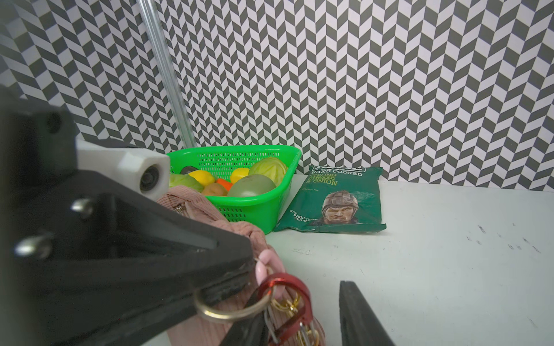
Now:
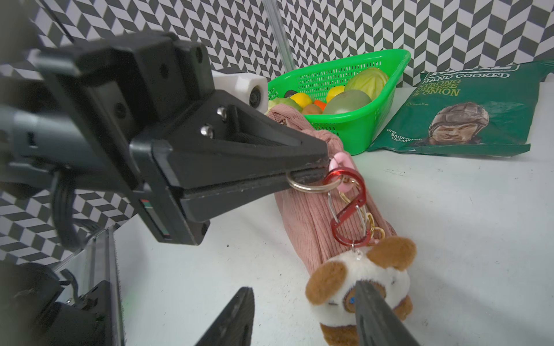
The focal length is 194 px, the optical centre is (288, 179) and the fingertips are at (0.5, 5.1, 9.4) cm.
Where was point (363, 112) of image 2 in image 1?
[269, 196]
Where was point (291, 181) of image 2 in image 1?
[202, 306]
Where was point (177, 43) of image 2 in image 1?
[14, 101]
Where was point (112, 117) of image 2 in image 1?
out of view
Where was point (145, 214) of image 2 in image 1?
out of view
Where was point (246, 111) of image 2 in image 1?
[133, 202]
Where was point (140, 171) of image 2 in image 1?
out of view
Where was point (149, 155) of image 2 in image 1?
out of view
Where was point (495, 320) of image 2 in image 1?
out of view
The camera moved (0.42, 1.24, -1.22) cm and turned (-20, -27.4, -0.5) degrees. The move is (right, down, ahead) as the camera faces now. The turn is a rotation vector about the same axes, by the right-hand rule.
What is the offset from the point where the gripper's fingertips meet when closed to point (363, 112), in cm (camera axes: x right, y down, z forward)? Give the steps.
Match in image 1: (269, 196)
Lens distortion: small, but non-square pixels can throw off triangulation
Depth by eye ≈ 27.5 cm
Right of the camera ≈ 10.6 cm
Down from the camera ≈ -8.9 cm
From the fingertips = (right, down, depth) − fingertips = (10.6, -8.9, 27.5) − (0.5, 5.1, 9.4) = (10.1, -14.0, 18.1) cm
Between the fingers? no
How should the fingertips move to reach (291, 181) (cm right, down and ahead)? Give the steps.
Match in image 1: (202, 306)
Lens distortion: small, but non-square pixels can throw off triangulation
Depth by eye ≈ 11.3 cm
Right of the camera = (x − centre x) × depth / focal length = (291 − 288) × 11.3 / 194 = 0.2 cm
Down from the camera = (y − centre y) × depth / focal length = (181 − 179) × 11.3 / 194 = 0.1 cm
From the fingertips = (right, down, depth) − fingertips = (0.2, 0.1, 11.3) − (0.5, 5.1, 9.4) = (-0.3, -5.0, 1.9) cm
Between the fingers? no
